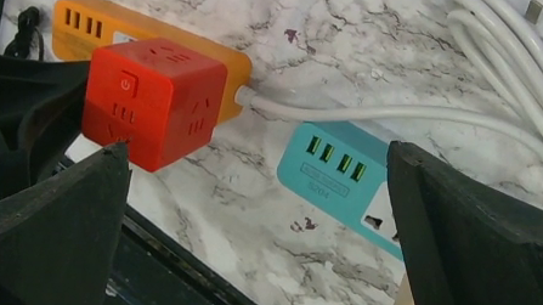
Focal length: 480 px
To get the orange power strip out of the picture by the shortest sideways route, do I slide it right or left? left
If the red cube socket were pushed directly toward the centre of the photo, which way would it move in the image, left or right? right
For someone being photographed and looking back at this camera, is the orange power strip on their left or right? right
